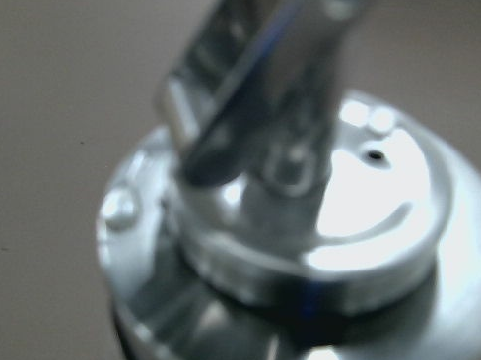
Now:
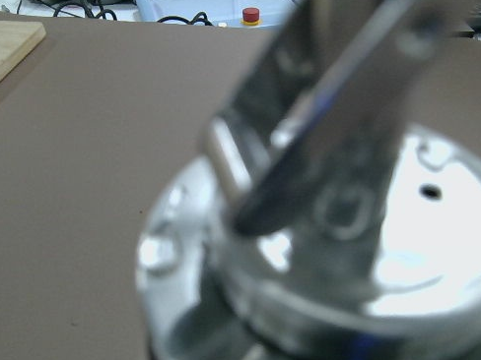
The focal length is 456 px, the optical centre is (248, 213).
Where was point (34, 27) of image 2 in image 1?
out of view
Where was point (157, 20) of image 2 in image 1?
out of view
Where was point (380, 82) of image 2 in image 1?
moved
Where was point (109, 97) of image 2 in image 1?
[57, 29]
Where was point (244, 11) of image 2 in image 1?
out of view
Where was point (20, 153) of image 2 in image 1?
out of view
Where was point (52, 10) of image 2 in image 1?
out of view
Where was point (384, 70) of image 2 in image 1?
moved
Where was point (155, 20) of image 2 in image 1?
out of view
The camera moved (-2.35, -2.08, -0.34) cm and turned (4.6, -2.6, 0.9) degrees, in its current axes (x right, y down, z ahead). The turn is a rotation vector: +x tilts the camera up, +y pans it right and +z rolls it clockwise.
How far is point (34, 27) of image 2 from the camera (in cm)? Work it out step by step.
Match in image 1: out of view, so can't triangulate
Depth ~ 52.6 cm
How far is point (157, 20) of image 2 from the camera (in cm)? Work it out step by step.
Match in image 1: out of view, so can't triangulate
Depth ~ 78.3 cm
